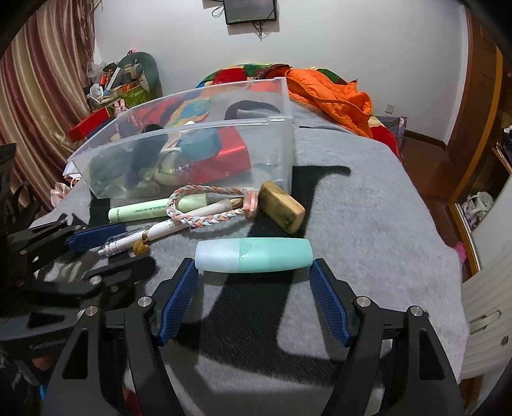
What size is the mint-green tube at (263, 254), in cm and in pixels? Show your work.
True size ≈ 7.0 cm
Edges: (195, 256), (312, 253)
Size in pixels = √((312 − 195)² + (256 − 253)²) = 117 px
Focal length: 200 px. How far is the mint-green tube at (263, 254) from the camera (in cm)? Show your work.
Distance from the camera = focal length × true size ÷ size in pixels = 200 × 7.0 ÷ 117 = 12.0 cm
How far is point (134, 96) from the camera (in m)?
1.297
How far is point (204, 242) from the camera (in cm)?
11.9
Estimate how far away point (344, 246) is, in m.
0.133
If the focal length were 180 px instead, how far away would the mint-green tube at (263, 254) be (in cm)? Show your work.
Distance from the camera = focal length × true size ÷ size in pixels = 180 × 7.0 ÷ 117 = 10.8 cm
